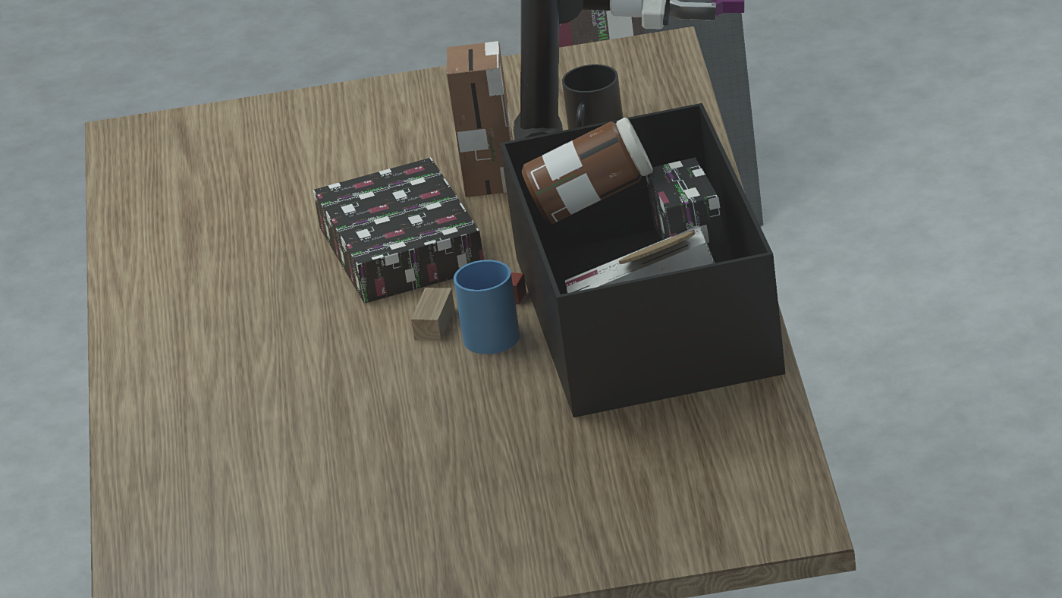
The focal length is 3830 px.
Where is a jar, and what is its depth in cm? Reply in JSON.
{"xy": [586, 170], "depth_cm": 467.4}
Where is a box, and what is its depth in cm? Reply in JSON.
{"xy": [686, 203], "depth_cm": 462.7}
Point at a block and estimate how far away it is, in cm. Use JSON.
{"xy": [432, 314], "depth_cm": 472.7}
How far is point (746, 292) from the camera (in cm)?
450.9
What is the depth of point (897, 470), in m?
5.771
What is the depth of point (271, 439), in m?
4.594
